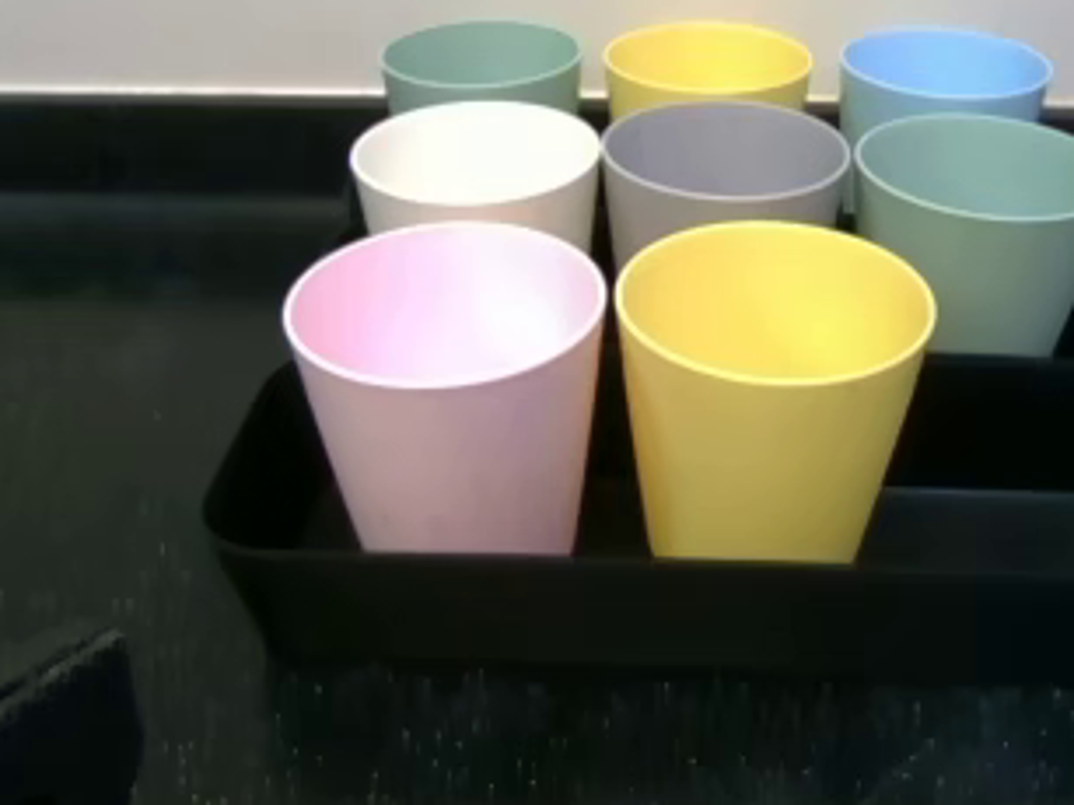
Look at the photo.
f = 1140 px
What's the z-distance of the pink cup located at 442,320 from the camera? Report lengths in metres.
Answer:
0.309 metres
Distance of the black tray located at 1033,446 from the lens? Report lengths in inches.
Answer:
13.5 inches
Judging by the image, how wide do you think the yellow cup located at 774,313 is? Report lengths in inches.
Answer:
2.6 inches
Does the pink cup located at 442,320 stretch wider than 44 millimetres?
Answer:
yes
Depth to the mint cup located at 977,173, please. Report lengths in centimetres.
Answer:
39.6 centimetres
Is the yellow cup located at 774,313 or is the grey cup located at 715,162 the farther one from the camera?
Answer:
the grey cup
